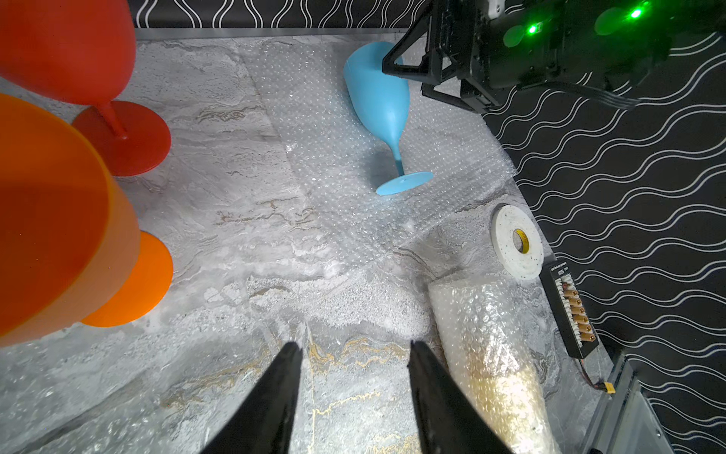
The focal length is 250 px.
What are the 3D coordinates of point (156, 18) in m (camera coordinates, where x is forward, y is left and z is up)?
(0.283, 0.226, 0.208)

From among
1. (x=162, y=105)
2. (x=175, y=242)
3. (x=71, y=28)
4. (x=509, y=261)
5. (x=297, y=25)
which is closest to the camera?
(x=71, y=28)

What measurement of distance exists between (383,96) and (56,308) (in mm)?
313

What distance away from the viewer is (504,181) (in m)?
0.490

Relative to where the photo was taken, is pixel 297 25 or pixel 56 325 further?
pixel 297 25

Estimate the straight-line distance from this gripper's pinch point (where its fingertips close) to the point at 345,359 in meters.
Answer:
0.203

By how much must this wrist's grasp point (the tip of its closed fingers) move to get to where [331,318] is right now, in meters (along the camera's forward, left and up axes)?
(0.185, 0.029, -0.055)

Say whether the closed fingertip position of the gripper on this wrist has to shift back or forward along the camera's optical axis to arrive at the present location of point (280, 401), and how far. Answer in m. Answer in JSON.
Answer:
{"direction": "back", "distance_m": 0.022}

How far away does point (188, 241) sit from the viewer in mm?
243

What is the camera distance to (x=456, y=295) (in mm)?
282

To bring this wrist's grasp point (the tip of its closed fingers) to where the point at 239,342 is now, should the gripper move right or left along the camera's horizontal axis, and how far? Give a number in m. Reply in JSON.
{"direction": "left", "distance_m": 0.112}

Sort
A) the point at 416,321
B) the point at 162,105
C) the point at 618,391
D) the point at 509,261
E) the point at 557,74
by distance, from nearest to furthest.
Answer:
the point at 557,74 → the point at 162,105 → the point at 416,321 → the point at 509,261 → the point at 618,391

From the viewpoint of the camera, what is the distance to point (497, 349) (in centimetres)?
26.4

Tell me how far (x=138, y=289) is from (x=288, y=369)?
0.214m

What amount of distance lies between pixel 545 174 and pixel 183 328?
2.050ft

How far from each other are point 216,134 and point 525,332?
1.678 ft

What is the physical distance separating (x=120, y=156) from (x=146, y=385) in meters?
0.191

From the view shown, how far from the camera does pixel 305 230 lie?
295mm

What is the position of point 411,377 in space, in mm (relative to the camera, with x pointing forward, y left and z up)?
(96, -20, -57)

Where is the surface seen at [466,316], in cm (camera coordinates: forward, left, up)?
(27.5, -11.7, -10.2)

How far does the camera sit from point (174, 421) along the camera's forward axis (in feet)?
0.673

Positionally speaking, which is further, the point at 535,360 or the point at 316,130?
the point at 535,360

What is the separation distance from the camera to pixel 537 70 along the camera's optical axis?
0.709ft

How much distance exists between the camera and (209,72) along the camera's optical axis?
0.977 feet

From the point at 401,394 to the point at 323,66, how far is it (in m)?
0.418

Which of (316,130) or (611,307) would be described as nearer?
(316,130)

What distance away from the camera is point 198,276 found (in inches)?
9.41
